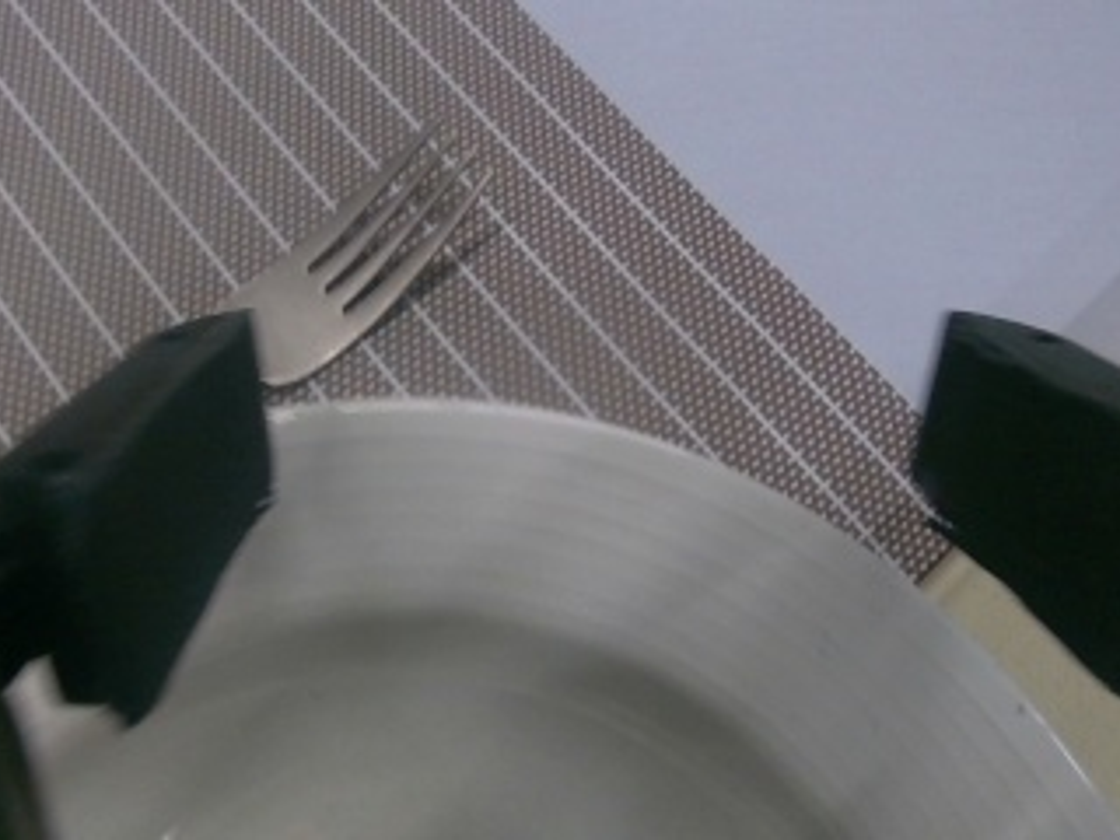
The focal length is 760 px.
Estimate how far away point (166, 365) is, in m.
0.079
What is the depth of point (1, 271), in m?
0.151
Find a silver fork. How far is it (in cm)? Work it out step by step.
Pixel: (320, 295)
Edges: (327, 217), (398, 300)
Span in pixels = √((398 - 327)² + (300 - 217)²) = 109 px
Actual span ≈ 2.3 cm
Distance = focal length · actual span / span in pixels = 760 · 2.3 / 109 = 16.0 cm
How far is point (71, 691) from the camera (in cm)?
6.6
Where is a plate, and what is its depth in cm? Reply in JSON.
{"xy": [544, 638], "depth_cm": 11.6}
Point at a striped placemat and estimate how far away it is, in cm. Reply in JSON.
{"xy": [78, 155], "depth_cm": 15.9}
